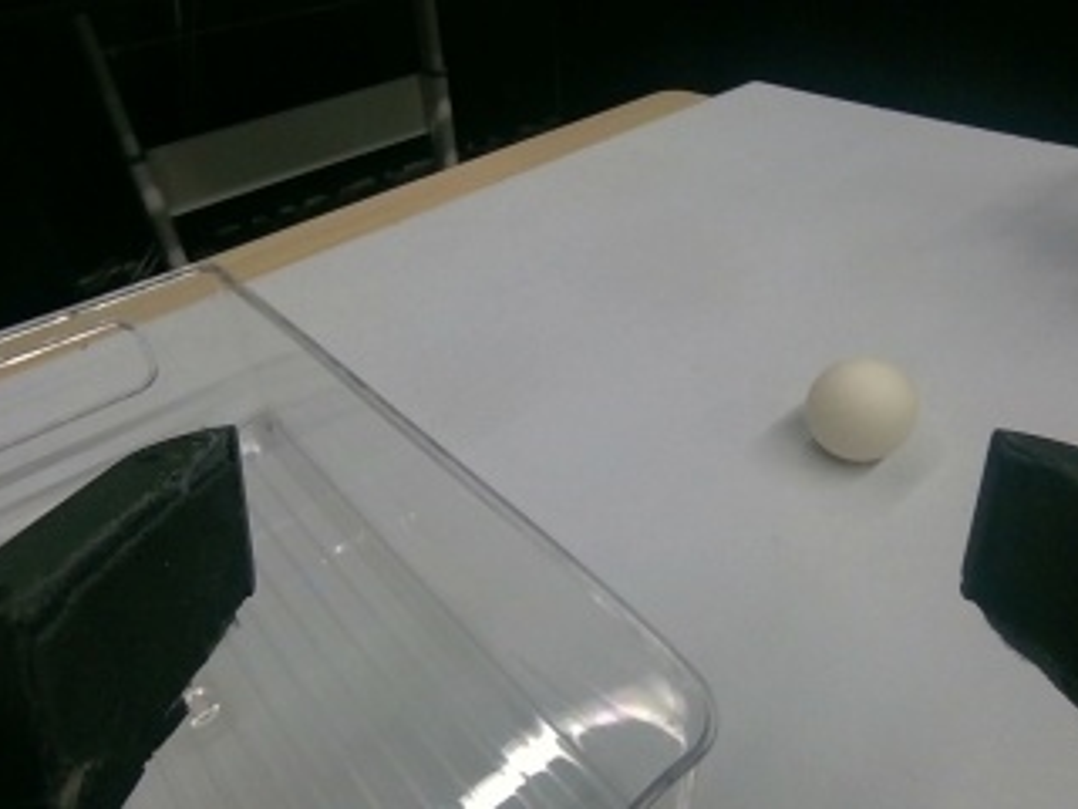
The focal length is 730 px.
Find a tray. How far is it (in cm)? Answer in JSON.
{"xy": [436, 675], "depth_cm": 23.2}
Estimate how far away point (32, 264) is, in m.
1.190
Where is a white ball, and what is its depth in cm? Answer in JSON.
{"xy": [860, 402], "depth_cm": 27.2}
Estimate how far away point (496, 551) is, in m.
0.192
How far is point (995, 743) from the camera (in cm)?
20.6
